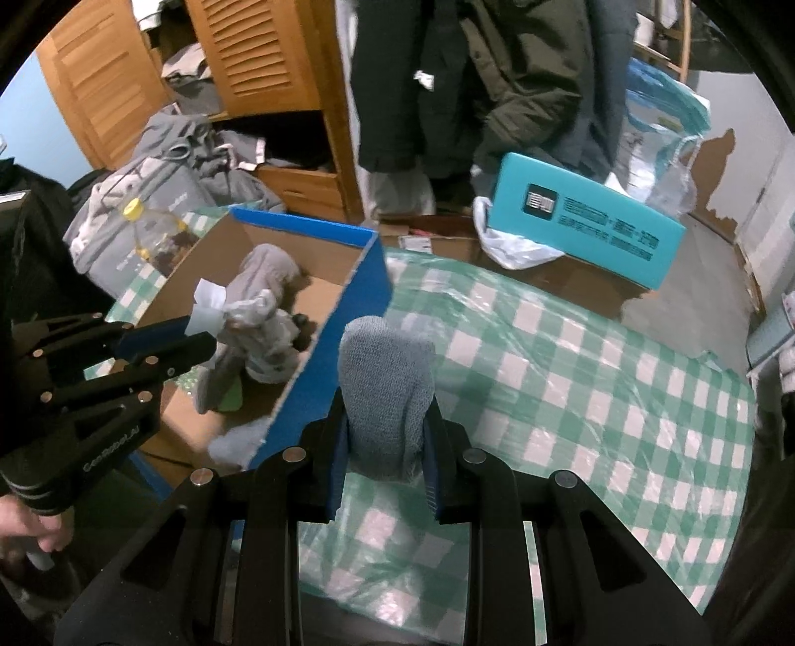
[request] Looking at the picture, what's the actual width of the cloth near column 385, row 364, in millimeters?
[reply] 31 mm
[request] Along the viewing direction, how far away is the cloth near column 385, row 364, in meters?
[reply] 0.104 m
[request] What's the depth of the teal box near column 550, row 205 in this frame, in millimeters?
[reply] 401 mm
